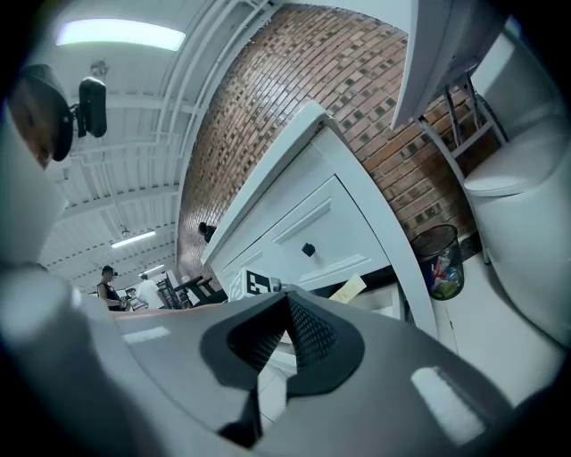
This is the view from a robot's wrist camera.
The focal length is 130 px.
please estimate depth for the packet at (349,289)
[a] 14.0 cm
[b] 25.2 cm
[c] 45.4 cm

[b]

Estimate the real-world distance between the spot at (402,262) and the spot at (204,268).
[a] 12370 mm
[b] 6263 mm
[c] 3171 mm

[c]

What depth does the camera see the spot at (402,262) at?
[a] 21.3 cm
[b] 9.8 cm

[a]

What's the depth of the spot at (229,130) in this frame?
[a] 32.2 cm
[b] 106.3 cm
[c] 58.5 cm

[b]

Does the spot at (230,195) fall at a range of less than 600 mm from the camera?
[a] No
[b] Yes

[a]

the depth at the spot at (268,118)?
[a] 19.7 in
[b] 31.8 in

[b]

